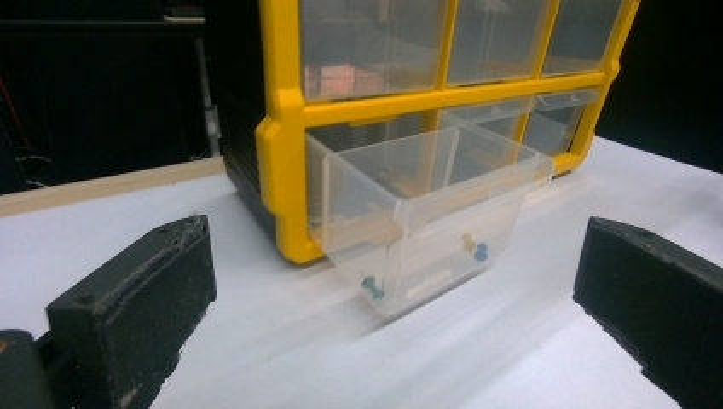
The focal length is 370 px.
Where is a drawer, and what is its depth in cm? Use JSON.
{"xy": [427, 212], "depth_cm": 17.5}
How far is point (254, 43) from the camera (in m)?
0.212
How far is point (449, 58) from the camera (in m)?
0.273
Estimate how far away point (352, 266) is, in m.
0.231
